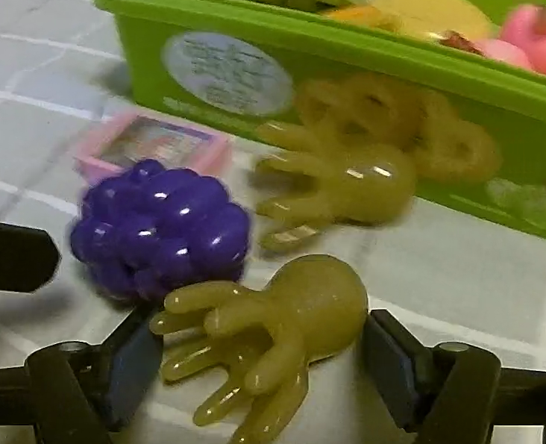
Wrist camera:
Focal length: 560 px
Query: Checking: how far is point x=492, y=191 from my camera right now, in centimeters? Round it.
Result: 19 cm.
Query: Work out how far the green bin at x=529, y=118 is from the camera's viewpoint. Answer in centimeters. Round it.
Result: 16 cm.
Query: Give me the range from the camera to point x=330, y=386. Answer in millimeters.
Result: 155 mm.
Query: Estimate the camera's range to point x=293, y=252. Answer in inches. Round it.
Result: 8 in.
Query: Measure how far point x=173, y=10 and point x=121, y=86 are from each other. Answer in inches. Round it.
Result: 3 in.
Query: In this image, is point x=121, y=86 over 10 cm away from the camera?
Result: Yes.
